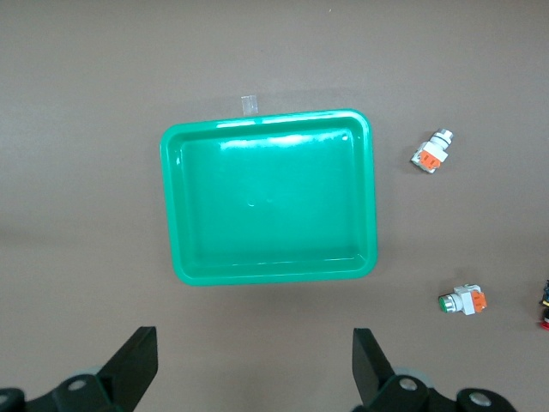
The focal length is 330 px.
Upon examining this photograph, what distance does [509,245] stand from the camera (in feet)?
1.748

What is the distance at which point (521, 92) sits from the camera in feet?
1.657

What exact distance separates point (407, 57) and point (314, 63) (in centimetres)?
14.4

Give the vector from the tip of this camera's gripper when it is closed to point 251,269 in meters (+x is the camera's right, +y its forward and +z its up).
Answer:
(-0.032, 0.390, -0.038)

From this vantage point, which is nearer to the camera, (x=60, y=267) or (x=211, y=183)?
(x=211, y=183)

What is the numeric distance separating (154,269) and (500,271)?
0.580 m

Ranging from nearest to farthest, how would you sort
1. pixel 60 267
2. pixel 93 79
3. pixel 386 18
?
1. pixel 386 18
2. pixel 93 79
3. pixel 60 267

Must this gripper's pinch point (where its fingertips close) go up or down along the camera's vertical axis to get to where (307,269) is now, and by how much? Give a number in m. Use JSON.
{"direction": "down", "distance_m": 0.035}

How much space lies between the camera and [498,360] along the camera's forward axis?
1.822 ft

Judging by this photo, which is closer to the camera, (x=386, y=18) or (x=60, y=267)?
(x=386, y=18)

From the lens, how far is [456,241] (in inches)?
21.18

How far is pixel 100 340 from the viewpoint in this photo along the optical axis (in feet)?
1.979

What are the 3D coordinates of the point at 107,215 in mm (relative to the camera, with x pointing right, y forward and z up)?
(-294, 575, -11)

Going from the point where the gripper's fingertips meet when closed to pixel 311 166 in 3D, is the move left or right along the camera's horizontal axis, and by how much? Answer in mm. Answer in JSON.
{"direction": "right", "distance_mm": 66}

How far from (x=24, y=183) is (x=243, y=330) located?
462 mm

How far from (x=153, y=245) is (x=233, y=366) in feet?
0.850

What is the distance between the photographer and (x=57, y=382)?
62.0 centimetres

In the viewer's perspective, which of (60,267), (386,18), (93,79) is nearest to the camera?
(386,18)

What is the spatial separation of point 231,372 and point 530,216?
56.5 centimetres

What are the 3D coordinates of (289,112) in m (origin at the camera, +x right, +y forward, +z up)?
(0.020, 0.533, 0.157)

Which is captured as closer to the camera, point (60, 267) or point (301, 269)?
point (301, 269)

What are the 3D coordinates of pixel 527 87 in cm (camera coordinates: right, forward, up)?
(38.3, 50.3, 18.7)

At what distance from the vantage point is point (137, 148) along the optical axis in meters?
0.557

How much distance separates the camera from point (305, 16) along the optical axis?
0.514 metres

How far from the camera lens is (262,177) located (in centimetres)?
54.7

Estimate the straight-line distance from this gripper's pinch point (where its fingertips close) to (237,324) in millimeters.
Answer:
442

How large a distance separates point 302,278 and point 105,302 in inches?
14.09
